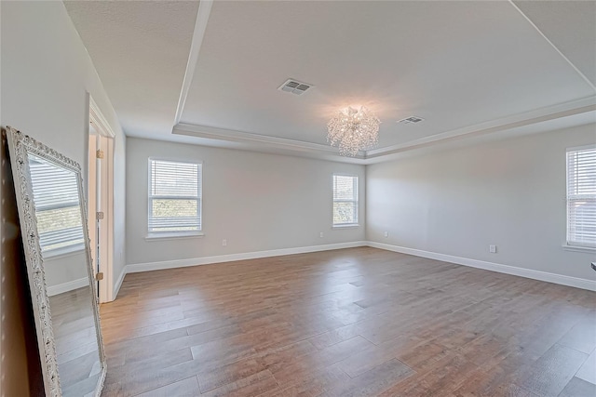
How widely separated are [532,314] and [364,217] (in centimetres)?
474

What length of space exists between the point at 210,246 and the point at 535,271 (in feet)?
18.9

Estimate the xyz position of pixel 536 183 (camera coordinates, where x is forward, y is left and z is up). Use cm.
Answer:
(441, -398, 25)

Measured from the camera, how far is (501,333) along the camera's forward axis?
2.55 meters

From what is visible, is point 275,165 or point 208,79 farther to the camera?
point 275,165

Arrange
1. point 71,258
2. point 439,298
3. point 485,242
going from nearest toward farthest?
point 71,258
point 439,298
point 485,242

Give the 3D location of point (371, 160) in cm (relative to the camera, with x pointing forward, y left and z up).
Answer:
(686, -189, 99)

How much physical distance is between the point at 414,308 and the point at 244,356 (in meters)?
2.08

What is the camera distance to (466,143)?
5.04m

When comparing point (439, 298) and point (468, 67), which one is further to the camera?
point (439, 298)

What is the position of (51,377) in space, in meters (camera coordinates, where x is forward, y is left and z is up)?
(1.11, 1.03, -0.75)

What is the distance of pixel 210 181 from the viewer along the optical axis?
531 centimetres

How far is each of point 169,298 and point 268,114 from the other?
2859 mm

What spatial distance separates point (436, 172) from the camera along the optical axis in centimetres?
586

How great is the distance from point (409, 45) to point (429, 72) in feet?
2.05

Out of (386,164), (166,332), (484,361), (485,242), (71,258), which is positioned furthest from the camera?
(386,164)

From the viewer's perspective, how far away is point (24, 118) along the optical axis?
116 cm

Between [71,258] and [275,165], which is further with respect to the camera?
[275,165]

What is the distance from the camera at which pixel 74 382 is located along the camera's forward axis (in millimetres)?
1365

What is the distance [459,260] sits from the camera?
5.42m

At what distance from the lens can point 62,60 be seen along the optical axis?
157cm

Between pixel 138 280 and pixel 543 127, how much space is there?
21.9 ft

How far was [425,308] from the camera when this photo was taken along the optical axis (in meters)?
3.14
